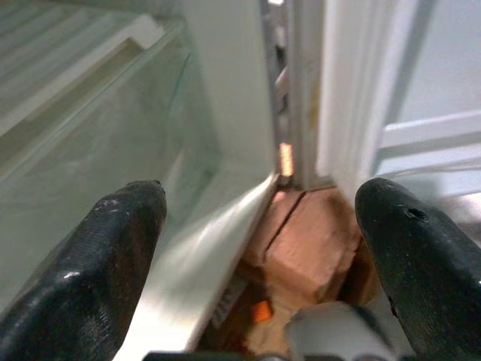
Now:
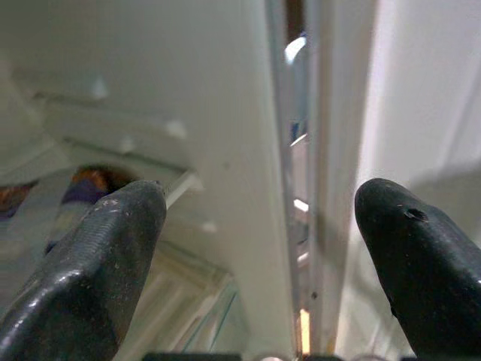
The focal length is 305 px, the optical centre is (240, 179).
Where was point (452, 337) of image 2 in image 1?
on the gripper
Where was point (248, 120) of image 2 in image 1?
out of view
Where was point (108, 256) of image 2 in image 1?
on the gripper
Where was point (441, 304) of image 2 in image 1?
on the gripper
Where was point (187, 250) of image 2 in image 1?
out of view
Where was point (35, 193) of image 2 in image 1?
out of view
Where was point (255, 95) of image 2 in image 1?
out of view
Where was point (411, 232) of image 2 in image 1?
on the gripper
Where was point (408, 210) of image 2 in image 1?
on the gripper
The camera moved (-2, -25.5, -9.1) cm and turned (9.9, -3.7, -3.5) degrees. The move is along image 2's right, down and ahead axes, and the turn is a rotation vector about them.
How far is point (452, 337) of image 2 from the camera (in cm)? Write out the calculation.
In image 1: it moves with the camera, so can't triangulate
Depth by eye ≈ 5.9 cm
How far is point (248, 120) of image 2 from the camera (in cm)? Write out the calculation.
In image 1: out of view, so can't triangulate
Depth by eye ≈ 21.1 cm
